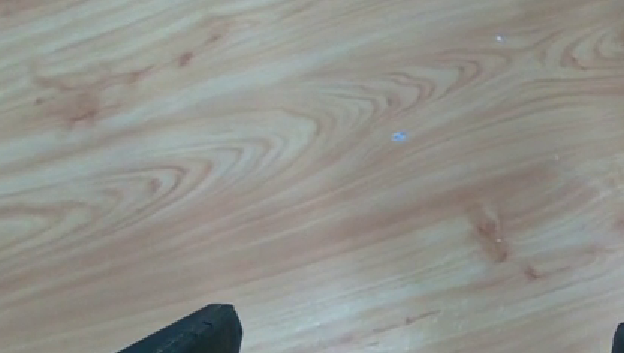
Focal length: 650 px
[request] Depth-wise, point column 527, row 305 or point column 53, row 30: which comes first?
[reply] The closer one is point column 527, row 305.
[request] From this vantage point, how far off is point column 95, row 264?
[reply] Depth: 16 in.
[request] What's the distance to point column 370, row 265 from the camera position?
[reply] Approximately 15 in.
